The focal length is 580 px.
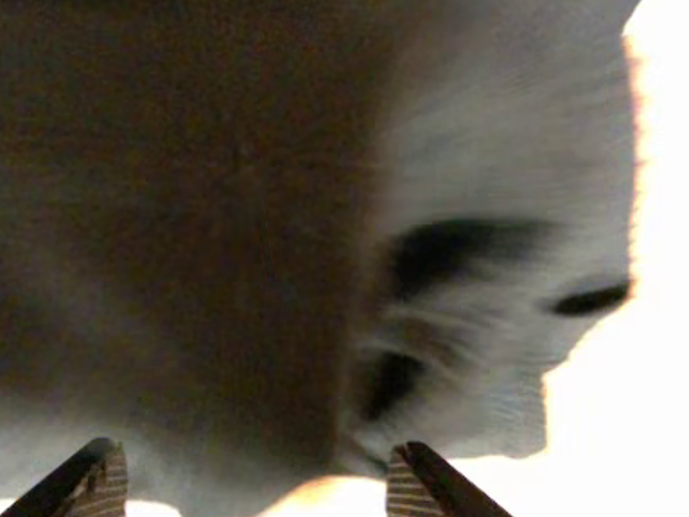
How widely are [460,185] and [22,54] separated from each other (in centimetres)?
8.3

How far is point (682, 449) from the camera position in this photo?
246 millimetres

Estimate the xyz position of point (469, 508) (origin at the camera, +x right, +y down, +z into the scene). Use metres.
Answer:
(0.014, 0.029, 0.071)

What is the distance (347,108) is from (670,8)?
0.057m

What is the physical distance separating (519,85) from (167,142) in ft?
0.207

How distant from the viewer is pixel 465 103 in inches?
4.27

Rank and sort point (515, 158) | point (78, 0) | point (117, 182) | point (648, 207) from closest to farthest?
point (78, 0) → point (117, 182) → point (515, 158) → point (648, 207)

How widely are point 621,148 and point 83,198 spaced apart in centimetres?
10.6

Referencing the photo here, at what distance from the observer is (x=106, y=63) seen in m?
0.086

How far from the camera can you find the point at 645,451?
23.8 cm

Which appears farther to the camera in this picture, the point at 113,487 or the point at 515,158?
the point at 515,158

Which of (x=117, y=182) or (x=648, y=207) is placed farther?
(x=648, y=207)

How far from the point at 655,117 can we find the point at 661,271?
51 millimetres

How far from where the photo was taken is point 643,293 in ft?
0.542

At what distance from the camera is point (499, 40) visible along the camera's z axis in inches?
4.01

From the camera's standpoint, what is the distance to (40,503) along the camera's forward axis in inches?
2.53

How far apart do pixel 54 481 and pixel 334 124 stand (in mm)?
72

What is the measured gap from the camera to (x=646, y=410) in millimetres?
214

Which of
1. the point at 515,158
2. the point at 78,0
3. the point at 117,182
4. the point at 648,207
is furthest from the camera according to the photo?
the point at 648,207

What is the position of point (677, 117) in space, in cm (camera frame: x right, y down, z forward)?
(6.5, -2.8, 12.6)

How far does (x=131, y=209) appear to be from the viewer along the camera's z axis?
0.342ft

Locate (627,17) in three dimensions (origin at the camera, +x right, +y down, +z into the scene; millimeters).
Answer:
(47, -41, 106)

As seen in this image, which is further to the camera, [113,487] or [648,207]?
[648,207]
